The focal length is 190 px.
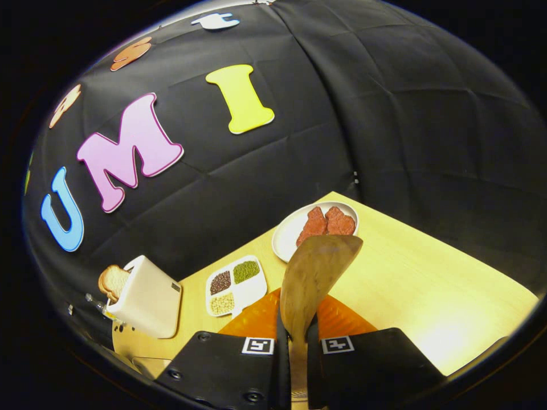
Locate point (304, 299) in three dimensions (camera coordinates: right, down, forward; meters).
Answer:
(0.016, 0.059, 0.086)

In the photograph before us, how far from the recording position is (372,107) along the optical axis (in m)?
0.508

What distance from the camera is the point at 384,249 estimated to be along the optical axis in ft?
0.910

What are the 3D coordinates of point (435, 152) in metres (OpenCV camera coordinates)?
(0.539, -0.212, 0.410)

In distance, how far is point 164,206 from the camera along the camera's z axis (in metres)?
0.504

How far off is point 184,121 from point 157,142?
0.111 m

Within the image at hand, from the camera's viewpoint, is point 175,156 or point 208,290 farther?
point 175,156

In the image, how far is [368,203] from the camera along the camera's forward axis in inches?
31.14

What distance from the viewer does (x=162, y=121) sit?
428 mm

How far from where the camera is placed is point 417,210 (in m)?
0.583

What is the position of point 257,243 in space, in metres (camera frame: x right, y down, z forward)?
(-0.046, 0.119, 0.487)

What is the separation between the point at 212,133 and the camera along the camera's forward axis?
505 mm

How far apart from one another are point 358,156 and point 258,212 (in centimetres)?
49.2

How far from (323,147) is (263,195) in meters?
0.320

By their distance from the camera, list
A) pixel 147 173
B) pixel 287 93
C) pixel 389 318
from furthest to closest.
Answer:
pixel 287 93 → pixel 147 173 → pixel 389 318

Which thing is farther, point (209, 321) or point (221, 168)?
point (221, 168)

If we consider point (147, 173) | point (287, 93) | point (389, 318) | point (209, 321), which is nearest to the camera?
point (389, 318)

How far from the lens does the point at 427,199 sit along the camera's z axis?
1.720 ft

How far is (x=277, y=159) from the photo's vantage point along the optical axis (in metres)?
0.608

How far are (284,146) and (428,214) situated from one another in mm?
659

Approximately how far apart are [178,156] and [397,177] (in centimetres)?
79.1

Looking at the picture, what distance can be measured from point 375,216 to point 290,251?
213 mm

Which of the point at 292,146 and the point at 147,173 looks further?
the point at 292,146
